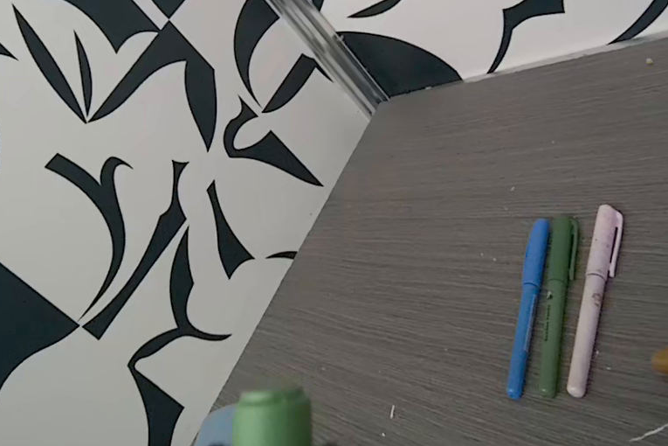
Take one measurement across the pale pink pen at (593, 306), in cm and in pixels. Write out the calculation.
Real size ≈ 13.5 cm
Edges: (576, 398), (612, 207)
Apparent size = √((612 - 576)² + (398 - 207)²) = 194 px
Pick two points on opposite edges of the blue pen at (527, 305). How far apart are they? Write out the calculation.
Real size ≈ 13.5 cm
Edges: (513, 398), (541, 219)
Apparent size = √((541 - 513)² + (398 - 219)²) = 181 px
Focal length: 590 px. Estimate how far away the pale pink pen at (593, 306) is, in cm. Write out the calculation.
Distance = focal length · real size / apparent size = 590 · 13.5 / 194 = 41.1 cm
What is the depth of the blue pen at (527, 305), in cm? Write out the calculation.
Distance = focal length · real size / apparent size = 590 · 13.5 / 181 = 44.0 cm
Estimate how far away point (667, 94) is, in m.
0.481
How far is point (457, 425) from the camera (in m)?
0.421
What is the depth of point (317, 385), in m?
0.550
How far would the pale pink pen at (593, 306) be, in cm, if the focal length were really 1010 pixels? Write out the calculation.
Distance = focal length · real size / apparent size = 1010 · 13.5 / 194 = 70.3 cm
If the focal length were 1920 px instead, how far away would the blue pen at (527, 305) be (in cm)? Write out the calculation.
Distance = focal length · real size / apparent size = 1920 · 13.5 / 181 = 143.2 cm
